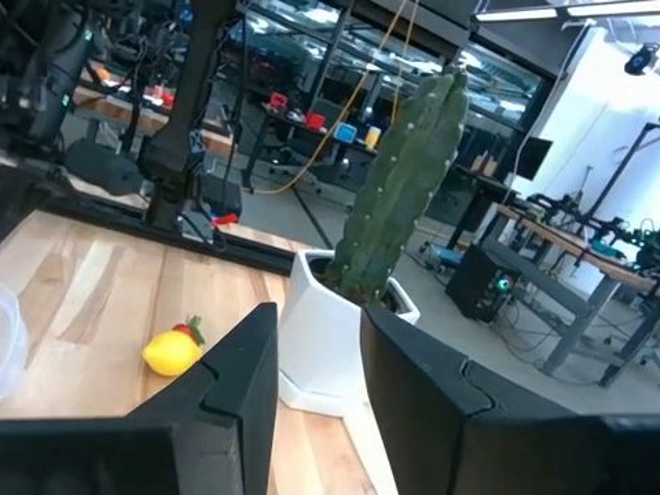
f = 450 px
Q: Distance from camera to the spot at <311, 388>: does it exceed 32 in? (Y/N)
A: N
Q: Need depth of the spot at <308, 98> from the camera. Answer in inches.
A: 176.5 in
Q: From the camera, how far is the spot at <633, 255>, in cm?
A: 354.4 cm
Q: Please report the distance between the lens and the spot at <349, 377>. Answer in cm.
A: 47.0 cm
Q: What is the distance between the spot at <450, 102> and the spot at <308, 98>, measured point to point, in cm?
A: 433.0 cm
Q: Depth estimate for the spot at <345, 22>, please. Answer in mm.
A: 4338 mm
